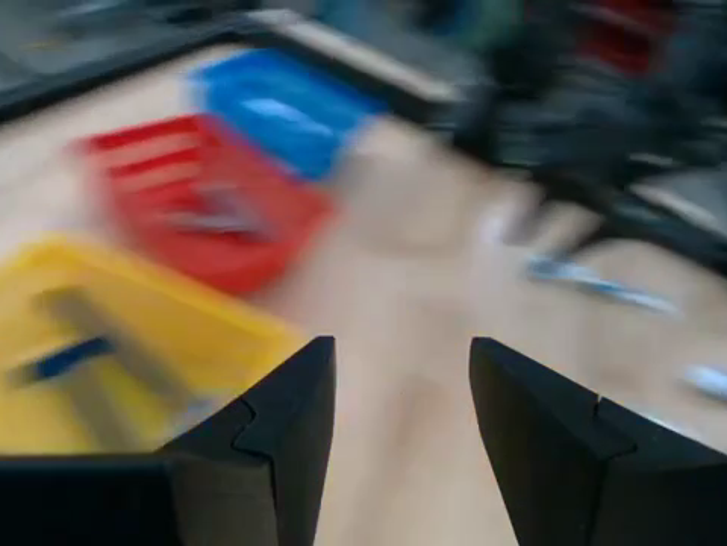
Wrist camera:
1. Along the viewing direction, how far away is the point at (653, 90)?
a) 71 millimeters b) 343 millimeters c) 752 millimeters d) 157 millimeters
b
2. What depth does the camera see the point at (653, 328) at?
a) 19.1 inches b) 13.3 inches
a
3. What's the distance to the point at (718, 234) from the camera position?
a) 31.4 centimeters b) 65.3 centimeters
b
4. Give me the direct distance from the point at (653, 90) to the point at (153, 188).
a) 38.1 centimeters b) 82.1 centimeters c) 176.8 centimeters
a
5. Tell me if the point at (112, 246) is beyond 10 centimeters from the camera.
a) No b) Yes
b
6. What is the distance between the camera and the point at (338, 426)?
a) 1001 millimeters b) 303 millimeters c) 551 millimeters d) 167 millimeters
b
